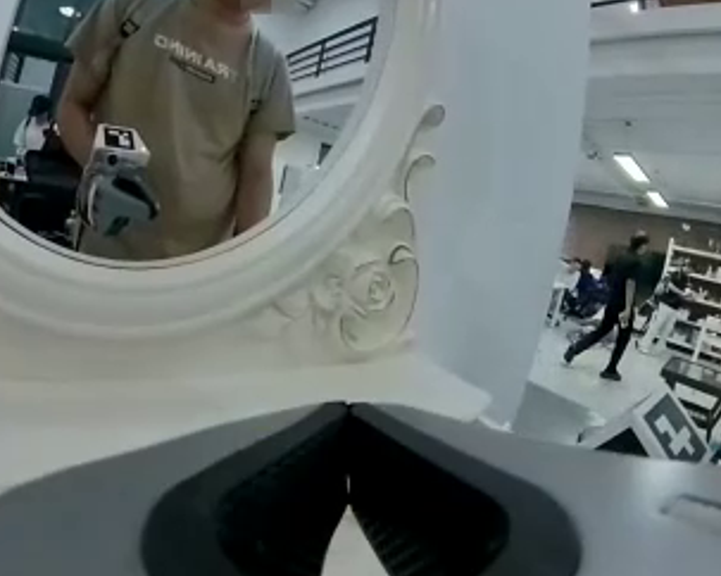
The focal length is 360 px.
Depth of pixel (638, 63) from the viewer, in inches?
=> Somewhere near 79.8 in.
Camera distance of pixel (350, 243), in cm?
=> Looks like 38.1 cm.
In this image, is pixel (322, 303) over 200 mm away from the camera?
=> yes
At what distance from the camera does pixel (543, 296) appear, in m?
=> 0.849 m, roughly.
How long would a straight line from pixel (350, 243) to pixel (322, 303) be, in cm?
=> Best guess: 7.1 cm.
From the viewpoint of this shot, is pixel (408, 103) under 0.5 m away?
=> yes
